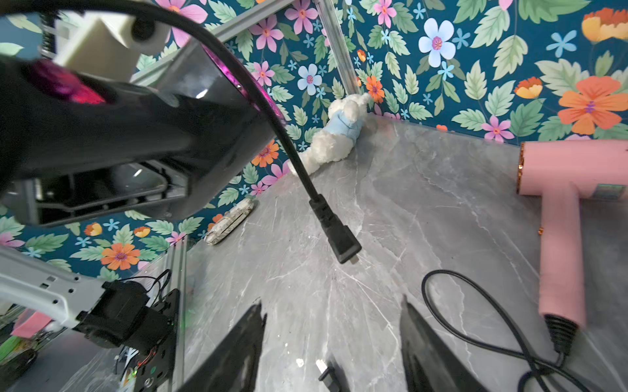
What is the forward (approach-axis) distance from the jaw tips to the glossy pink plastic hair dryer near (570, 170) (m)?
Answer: approximately 0.200 m
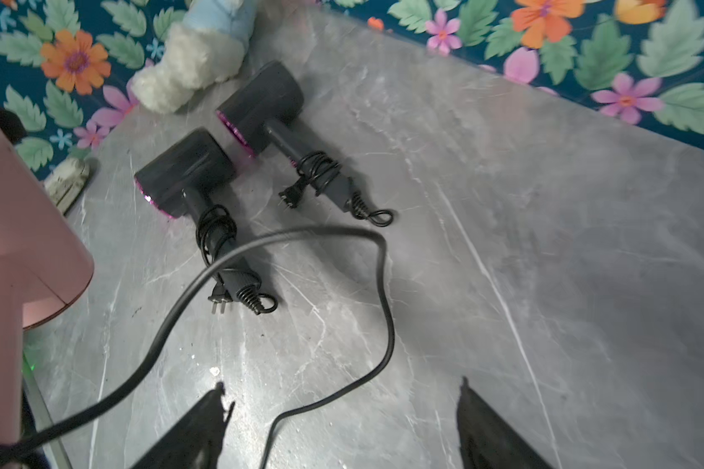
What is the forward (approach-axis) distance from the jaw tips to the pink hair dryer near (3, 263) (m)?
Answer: approximately 0.077 m
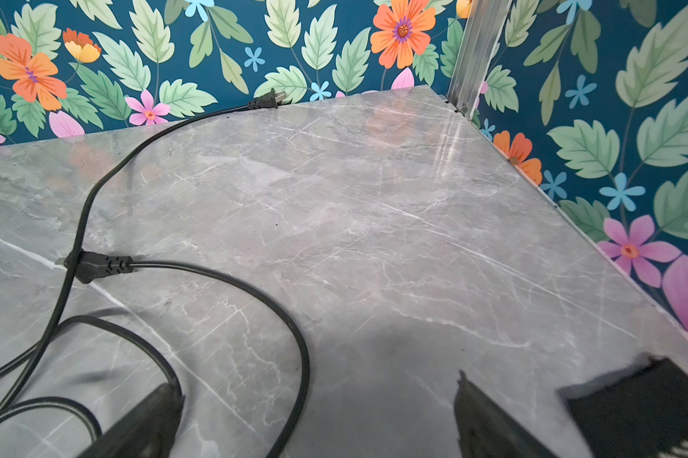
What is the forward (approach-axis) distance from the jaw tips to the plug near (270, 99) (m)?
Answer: approximately 0.378 m
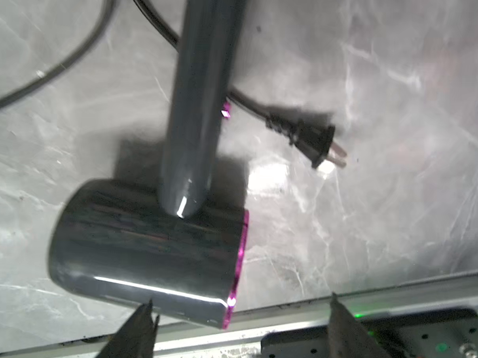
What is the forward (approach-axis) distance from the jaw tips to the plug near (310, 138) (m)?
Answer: approximately 0.107 m
